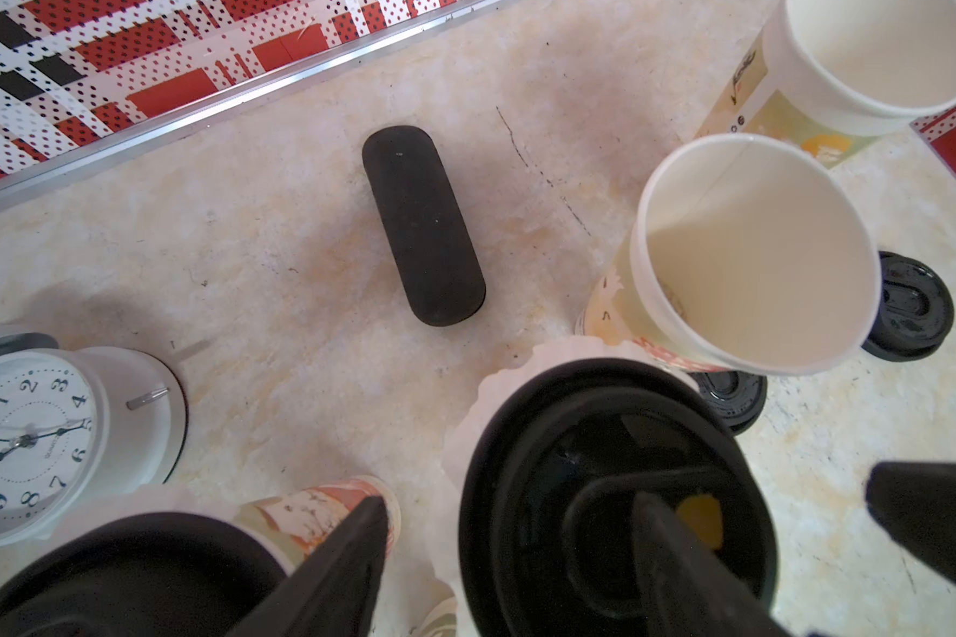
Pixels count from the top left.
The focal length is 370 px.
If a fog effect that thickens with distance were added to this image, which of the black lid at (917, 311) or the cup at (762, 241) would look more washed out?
the black lid
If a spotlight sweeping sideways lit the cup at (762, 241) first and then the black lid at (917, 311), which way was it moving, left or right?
right
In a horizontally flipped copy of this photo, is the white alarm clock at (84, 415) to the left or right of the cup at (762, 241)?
right
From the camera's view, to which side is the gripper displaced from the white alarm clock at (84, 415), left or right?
right
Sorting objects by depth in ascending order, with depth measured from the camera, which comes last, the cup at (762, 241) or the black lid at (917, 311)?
the black lid
